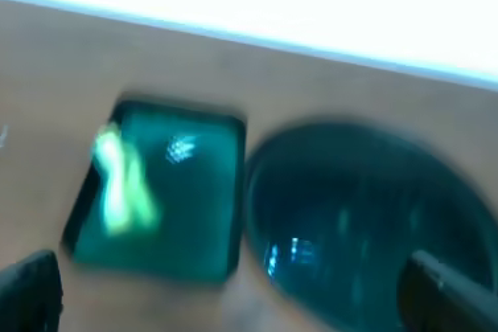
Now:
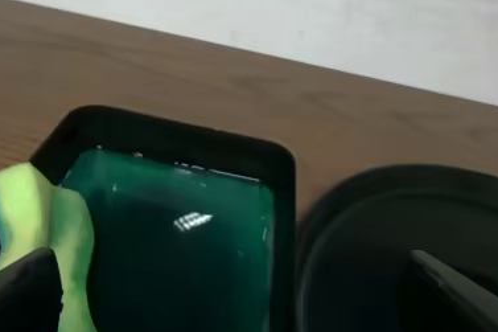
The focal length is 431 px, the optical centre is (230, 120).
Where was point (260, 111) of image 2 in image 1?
[229, 80]
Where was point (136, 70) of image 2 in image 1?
[145, 56]
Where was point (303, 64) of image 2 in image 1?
[260, 38]
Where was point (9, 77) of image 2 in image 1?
[65, 70]
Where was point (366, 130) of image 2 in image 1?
[299, 88]
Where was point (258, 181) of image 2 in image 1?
[227, 130]
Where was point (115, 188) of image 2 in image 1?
[147, 139]
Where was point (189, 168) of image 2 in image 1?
[187, 124]
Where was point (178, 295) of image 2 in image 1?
[188, 191]
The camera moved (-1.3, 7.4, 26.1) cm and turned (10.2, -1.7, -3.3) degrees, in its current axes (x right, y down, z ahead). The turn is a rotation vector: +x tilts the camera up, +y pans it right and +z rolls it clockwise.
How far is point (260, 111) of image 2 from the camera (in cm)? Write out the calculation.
Match in image 1: (229, 80)
Lens distortion: small
With the camera's turn undone = (229, 80) rotated by (-10.2, 1.7, 3.3) degrees = (242, 157)
Shift in y = 157 - 111 = 46 px
Pixels from centre = 157 - 120 = 37 px
Depth = (focal length * move down - pixels from centre * move ahead) / shift = (431 * 7.4 - 37 * 26.1) / 46 = (3189.4 - 965.7) / 46 = 2223.7 / 46 = 48.3 cm
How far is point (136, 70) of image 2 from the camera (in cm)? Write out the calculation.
Match in image 1: (145, 56)
Lens distortion: small
With the camera's turn undone = (145, 56) rotated by (-10.2, 1.7, 3.3) degrees = (161, 129)
Shift in y = 129 - 70 = 59 px
Pixels from centre = 129 - 120 = 9 px
Depth = (focal length * move down - pixels from centre * move ahead) / shift = (431 * 7.4 - 9 * 26.1) / 59 = (3189.4 - 234.9) / 59 = 2954.5 / 59 = 50.1 cm
